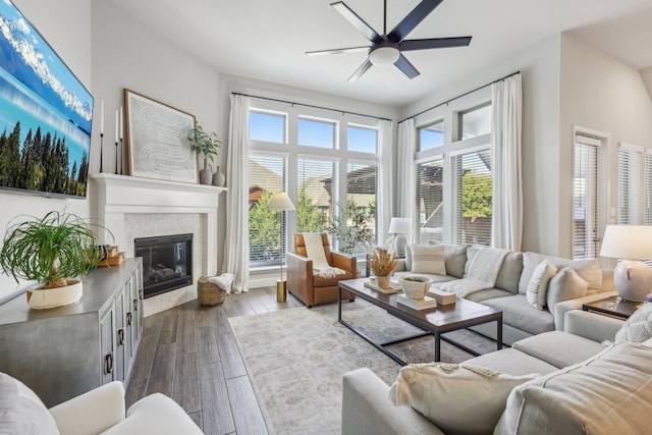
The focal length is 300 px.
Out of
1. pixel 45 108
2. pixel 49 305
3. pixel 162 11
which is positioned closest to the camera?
pixel 49 305

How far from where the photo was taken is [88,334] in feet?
4.52

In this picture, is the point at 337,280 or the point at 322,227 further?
the point at 322,227

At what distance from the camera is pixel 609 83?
405 centimetres

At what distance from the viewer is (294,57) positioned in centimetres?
414

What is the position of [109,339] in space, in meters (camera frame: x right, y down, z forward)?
(-1.20, 0.68, 1.64)

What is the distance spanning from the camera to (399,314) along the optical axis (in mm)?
2393

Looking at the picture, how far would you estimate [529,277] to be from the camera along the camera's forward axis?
302cm

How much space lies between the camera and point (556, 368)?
5.34 feet

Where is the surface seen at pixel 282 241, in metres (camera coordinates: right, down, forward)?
(-0.75, 0.43, 5.16)

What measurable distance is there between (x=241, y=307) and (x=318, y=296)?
1.01m

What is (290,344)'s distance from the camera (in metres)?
2.78

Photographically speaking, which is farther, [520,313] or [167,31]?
[167,31]

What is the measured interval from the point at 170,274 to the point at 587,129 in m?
5.65

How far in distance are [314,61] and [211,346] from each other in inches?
151

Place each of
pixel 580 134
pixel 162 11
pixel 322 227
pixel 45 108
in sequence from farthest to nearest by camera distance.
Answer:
pixel 322 227 → pixel 580 134 → pixel 162 11 → pixel 45 108

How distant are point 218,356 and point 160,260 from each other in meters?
1.80

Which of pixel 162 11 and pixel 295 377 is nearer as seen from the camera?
pixel 295 377

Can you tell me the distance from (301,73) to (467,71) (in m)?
2.53

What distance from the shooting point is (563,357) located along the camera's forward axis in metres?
1.69

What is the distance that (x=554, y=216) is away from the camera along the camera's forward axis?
358cm

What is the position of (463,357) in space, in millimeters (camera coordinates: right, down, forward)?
(1177, 1198, 2545)

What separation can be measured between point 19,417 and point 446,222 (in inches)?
208
